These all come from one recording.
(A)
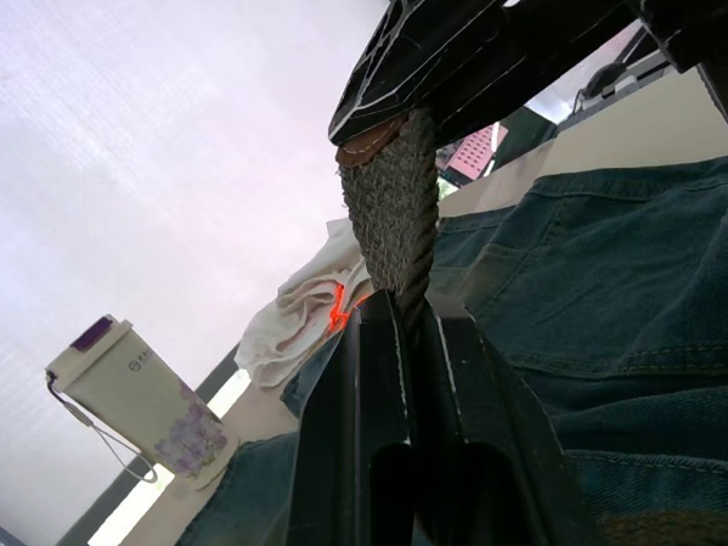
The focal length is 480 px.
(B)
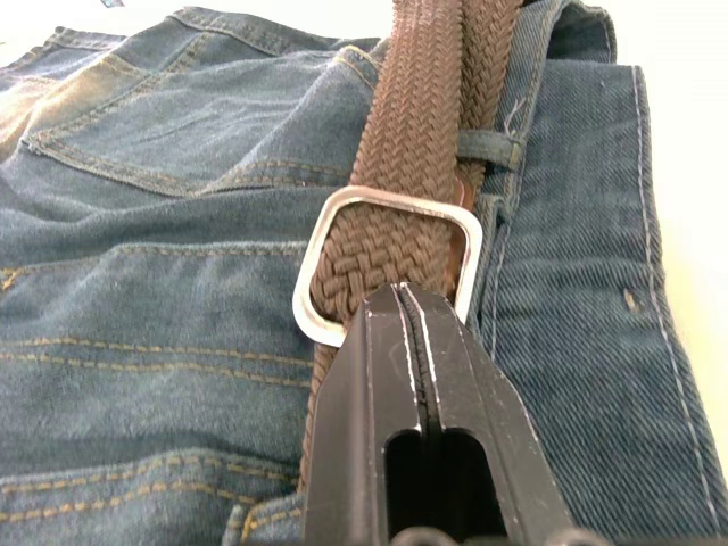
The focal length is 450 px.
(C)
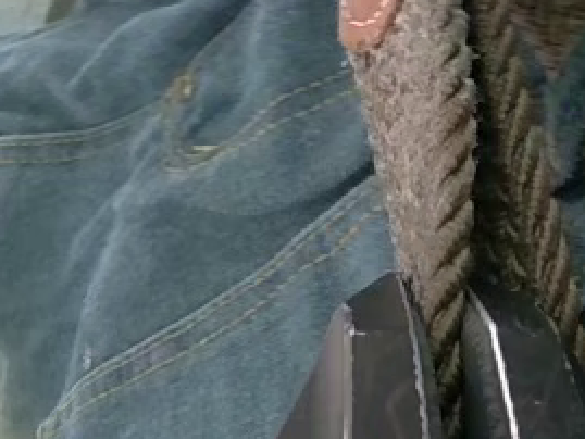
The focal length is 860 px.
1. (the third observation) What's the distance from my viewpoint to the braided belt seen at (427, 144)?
Approximately 9.3 cm.
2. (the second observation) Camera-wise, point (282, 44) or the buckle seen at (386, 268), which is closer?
The buckle seen at (386, 268).
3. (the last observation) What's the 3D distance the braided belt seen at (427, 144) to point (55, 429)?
Approximately 18.5 cm.
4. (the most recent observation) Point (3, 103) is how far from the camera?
Approximately 31.3 cm.
